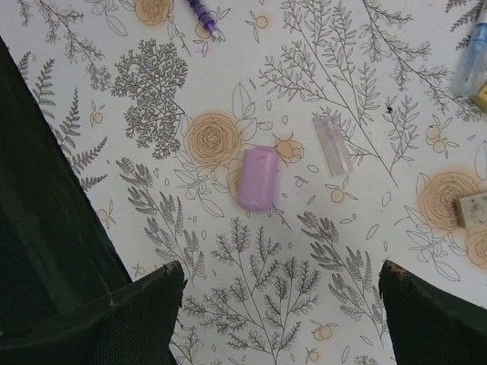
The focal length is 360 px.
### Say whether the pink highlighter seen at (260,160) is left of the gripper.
yep

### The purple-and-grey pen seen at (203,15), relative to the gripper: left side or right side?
left

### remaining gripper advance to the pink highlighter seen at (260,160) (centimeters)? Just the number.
10.4

